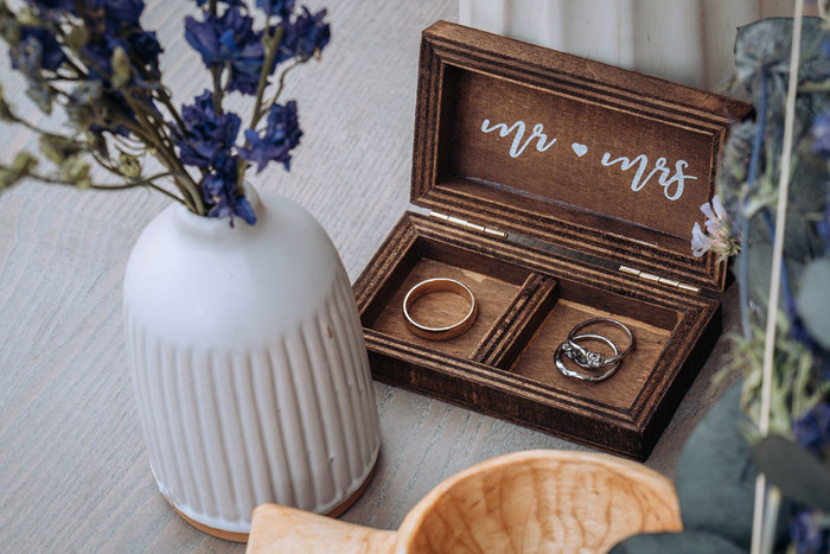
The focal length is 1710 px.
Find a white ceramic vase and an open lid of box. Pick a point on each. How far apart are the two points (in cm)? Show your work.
White ceramic vase: at (248, 365), depth: about 42.0 cm
Open lid of box: at (568, 152), depth: about 50.8 cm
Difference across the image: about 10.5 cm
Depth difference = 50.8 - 42.0 = 8.8 cm
Distance = sqrt(difference across the image^2 + depth difference^2) = sqrt(10.5^2 + 8.8^2) = 13.7 cm
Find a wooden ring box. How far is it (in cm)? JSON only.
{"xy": [550, 235], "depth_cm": 51.0}
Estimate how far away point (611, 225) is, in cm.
51.0
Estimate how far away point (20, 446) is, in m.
0.49
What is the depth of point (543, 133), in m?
0.51
